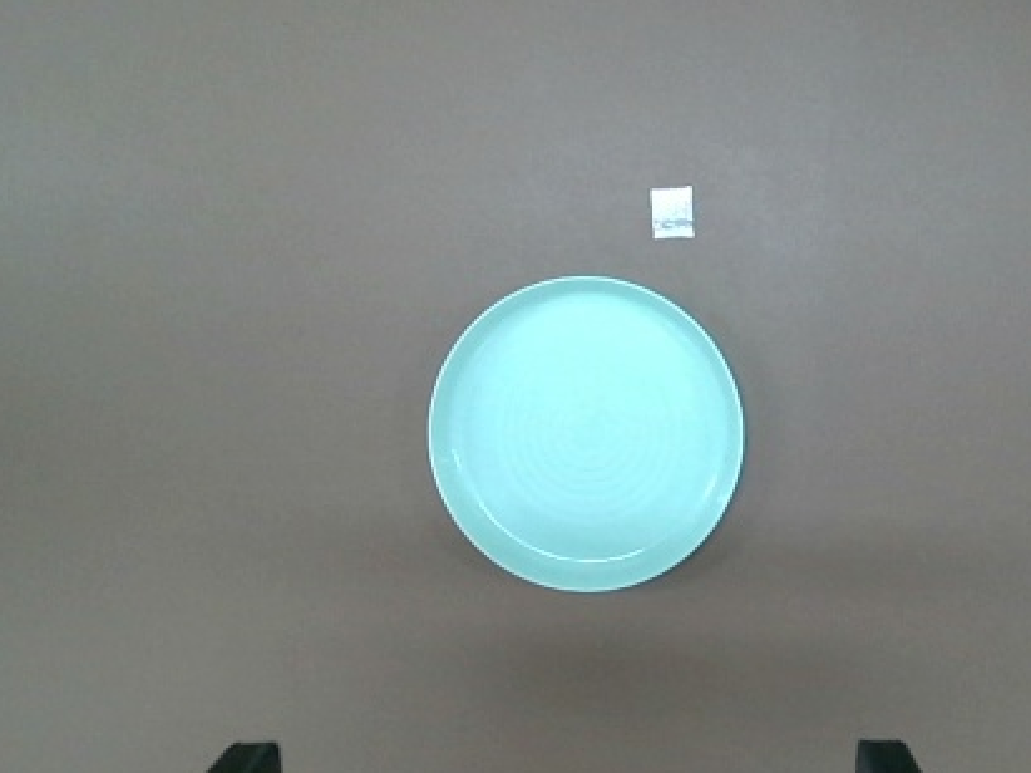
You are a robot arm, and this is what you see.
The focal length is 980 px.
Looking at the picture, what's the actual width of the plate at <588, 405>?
About 0.184 m.
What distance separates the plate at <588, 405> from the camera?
About 0.575 m.
